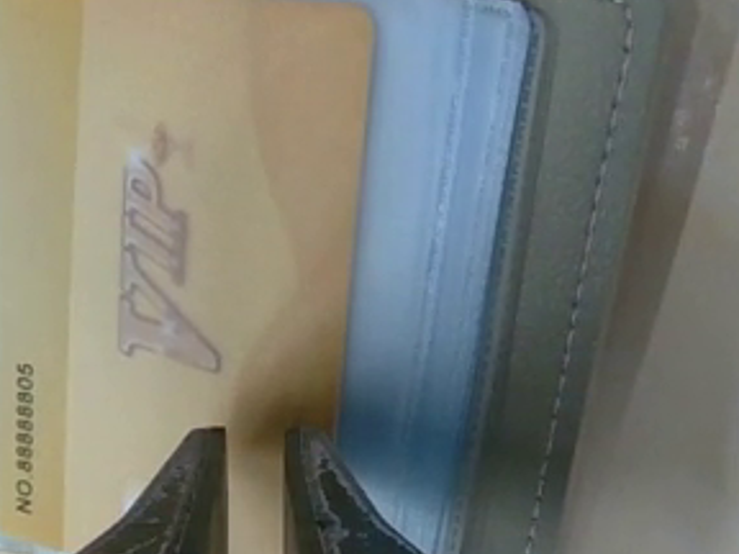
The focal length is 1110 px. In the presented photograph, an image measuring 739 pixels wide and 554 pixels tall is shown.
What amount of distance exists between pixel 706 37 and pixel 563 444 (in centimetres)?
5.2

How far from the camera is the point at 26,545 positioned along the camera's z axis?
169mm

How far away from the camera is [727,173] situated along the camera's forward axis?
0.133m

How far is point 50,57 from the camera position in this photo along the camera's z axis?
14.7cm

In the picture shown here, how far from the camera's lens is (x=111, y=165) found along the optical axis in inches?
5.85

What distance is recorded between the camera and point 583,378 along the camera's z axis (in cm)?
13.9

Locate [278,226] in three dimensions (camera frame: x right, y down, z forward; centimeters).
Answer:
(-1.2, -0.6, 14.4)

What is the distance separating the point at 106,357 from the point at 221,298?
0.021 metres

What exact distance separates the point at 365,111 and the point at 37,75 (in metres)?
0.047

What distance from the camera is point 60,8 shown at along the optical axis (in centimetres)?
14.5

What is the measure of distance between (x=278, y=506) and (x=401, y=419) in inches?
0.93

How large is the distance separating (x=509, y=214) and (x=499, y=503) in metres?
0.037

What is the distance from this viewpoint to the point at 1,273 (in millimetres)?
157

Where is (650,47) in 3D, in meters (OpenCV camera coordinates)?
(0.032, -0.026, 0.131)

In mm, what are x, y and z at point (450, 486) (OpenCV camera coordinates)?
(10, 27, 143)

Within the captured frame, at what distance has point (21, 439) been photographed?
0.537 feet

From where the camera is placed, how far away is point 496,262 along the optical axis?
0.136 meters
